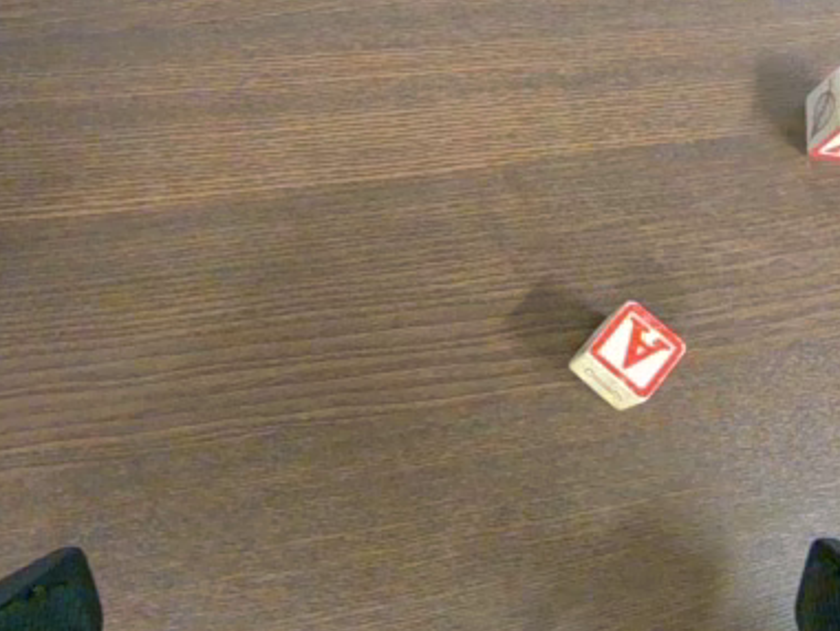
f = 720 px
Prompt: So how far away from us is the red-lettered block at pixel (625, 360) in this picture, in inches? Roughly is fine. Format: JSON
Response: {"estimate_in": 11}

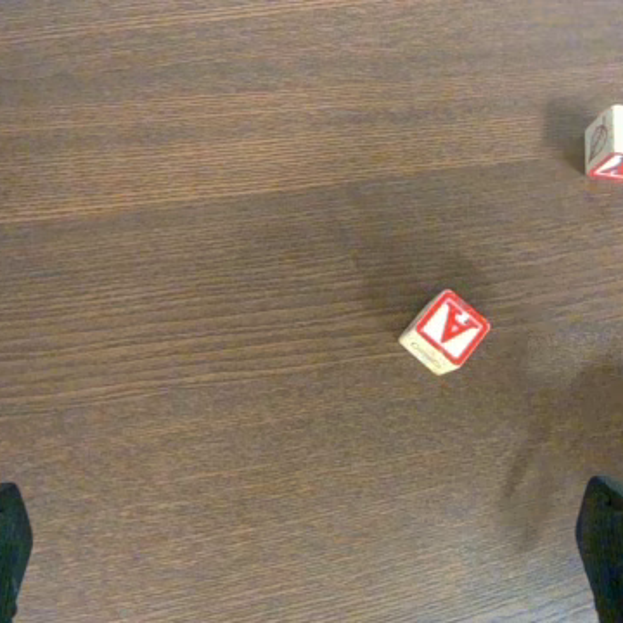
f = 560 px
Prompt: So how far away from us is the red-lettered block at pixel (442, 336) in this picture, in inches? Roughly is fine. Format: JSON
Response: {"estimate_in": 11}

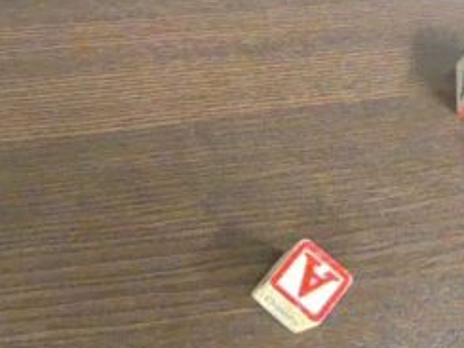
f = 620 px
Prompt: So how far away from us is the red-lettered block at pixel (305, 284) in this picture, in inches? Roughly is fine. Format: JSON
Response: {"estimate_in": 11}

